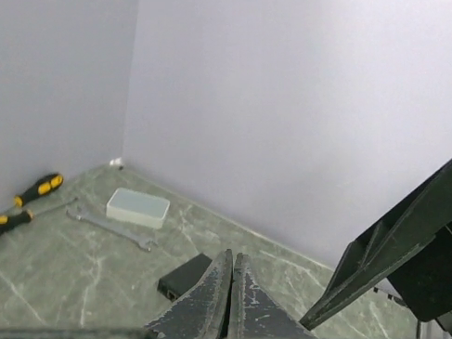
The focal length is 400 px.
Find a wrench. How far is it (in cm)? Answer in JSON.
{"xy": [78, 212], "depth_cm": 71.1}
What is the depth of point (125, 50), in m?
0.780
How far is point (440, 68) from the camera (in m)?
0.618
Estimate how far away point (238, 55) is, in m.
0.727
